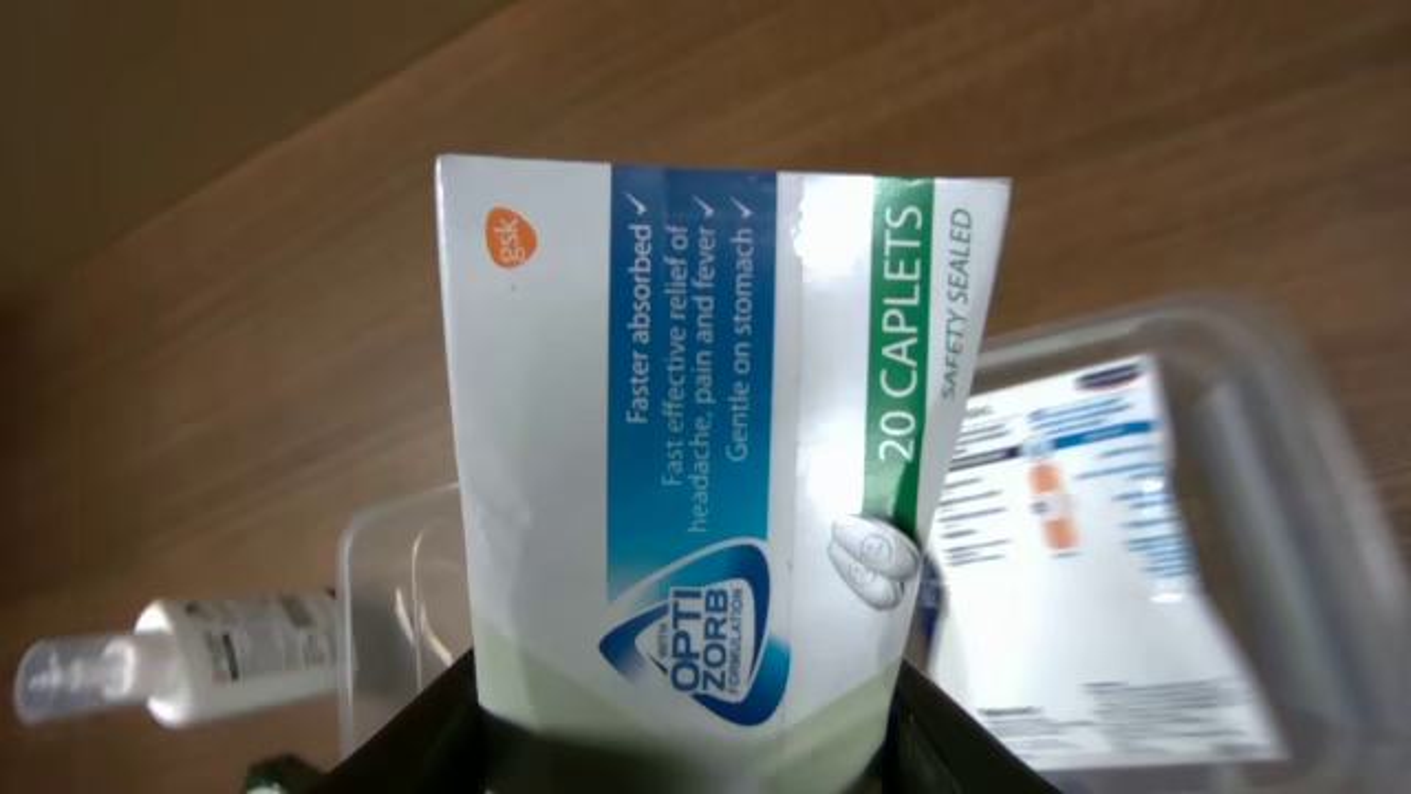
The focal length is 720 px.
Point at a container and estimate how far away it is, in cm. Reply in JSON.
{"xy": [1301, 563], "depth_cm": 23.7}
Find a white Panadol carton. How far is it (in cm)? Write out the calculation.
Position in the image: (717, 320)
Edge pixels: (458, 465), (941, 488)
Span in pixels = √((941 - 458)² + (488 - 465)²) = 484 px
True span ≈ 4.4 cm
Depth = focal length · true span / span in pixels = 720 · 4.4 / 484 = 6.5 cm
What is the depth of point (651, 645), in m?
0.067
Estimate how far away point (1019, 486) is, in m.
0.201
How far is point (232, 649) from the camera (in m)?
0.332
